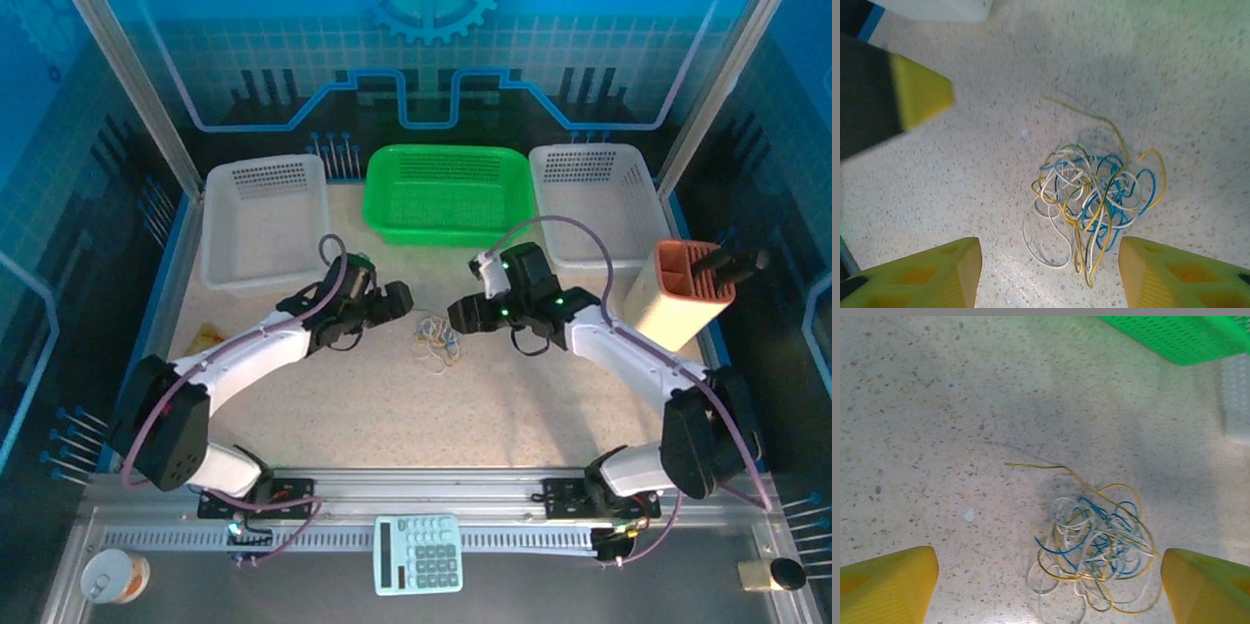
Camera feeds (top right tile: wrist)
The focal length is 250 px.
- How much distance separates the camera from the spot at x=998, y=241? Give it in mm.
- It's about 266 millimetres away.
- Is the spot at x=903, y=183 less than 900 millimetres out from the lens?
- yes
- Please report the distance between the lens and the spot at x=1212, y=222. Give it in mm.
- Around 190 millimetres.
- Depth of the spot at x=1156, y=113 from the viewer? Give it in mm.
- Its depth is about 227 millimetres.
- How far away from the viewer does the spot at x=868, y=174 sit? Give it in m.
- About 0.397 metres from the camera.
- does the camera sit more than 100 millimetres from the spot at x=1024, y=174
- yes
